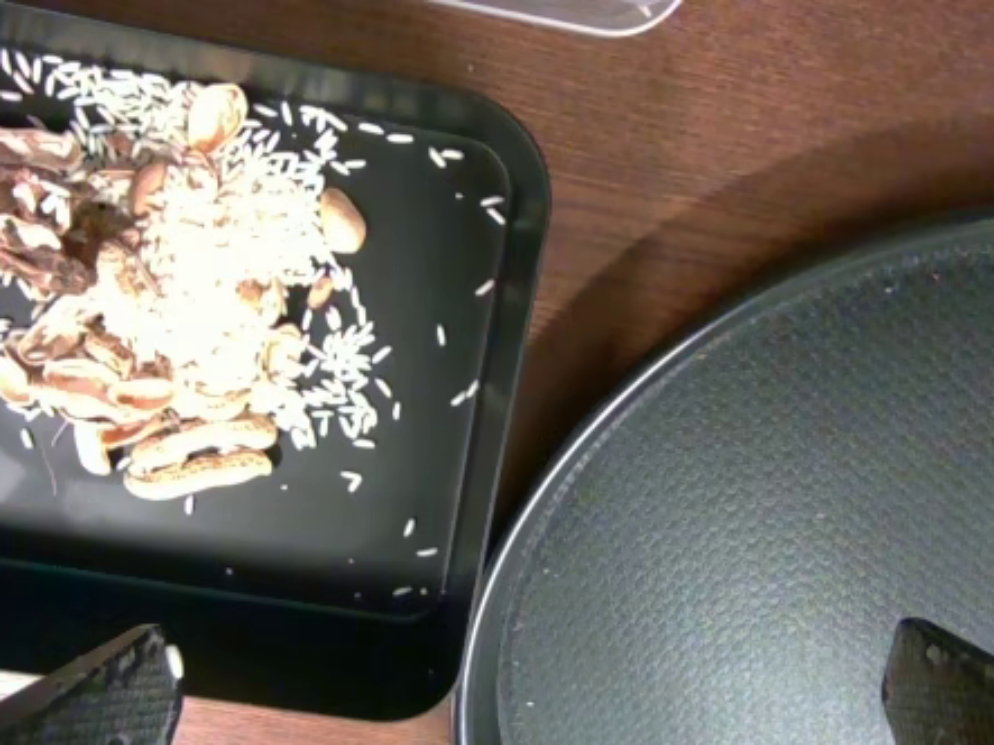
**The black rectangular tray at x=283, y=582 right of the gripper?**
No

**How far back from the lens is the black rectangular tray at x=283, y=582 (cm)? Number only.**
25.7

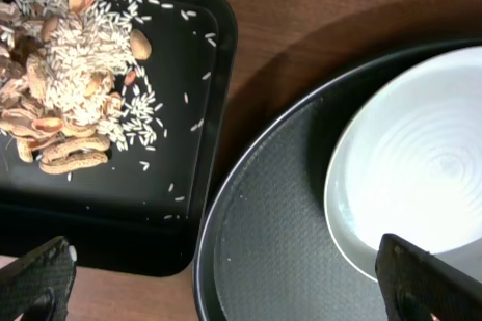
**The plate at x=443, y=171 right of the gripper?**
Yes

**How far back from the lens is the shallow black tray at x=2, y=207 (cm)? Number only.**
25.2

